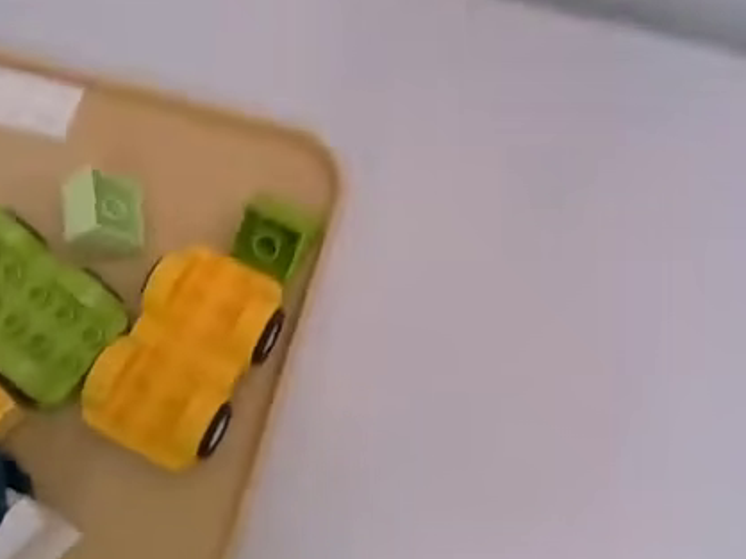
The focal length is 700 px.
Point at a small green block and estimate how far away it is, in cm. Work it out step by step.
Pixel: (104, 225)
Endpoints: (100, 173), (106, 256)
Size in pixels = sqrt((106 - 100)**2 + (256 - 173)**2) = 83 px
Physical size ~ 3.9 cm
Distance from the camera = focal length * physical size / size in pixels = 700 * 3.9 / 83 = 32.9 cm
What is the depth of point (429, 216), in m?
0.353
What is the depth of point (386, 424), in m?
0.322
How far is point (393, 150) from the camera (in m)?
0.364
